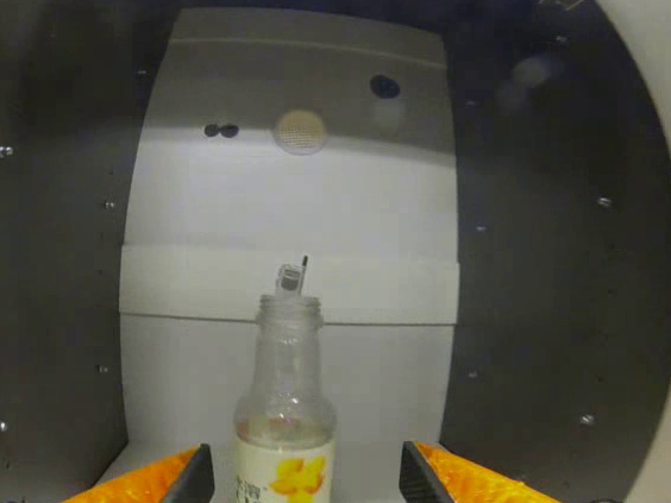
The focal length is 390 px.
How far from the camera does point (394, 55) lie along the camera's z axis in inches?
16.46

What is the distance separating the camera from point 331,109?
0.39 metres

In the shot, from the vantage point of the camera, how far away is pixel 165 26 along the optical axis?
33.7 cm

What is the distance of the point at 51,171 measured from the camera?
0.610 ft

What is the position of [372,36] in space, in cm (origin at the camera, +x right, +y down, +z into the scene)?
(5.1, -31.7, 41.7)

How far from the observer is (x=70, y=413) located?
0.20 m

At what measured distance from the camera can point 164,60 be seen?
36.1cm

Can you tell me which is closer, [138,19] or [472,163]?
[138,19]

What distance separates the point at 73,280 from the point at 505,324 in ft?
1.14

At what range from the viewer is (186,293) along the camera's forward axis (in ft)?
1.11

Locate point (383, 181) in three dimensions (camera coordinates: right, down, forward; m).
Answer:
(0.051, -0.084, 0.391)

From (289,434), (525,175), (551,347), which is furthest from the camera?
(525,175)

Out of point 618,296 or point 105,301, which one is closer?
point 618,296

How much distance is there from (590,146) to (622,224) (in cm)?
6.7

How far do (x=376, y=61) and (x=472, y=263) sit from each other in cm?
29.5

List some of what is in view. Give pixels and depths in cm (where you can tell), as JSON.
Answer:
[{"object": "clear glass bottle", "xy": [283, 422]}, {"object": "white back panel", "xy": [293, 196], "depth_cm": 37.2}]

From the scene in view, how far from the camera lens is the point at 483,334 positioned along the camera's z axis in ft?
1.08

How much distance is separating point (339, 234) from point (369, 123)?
5.86 inches
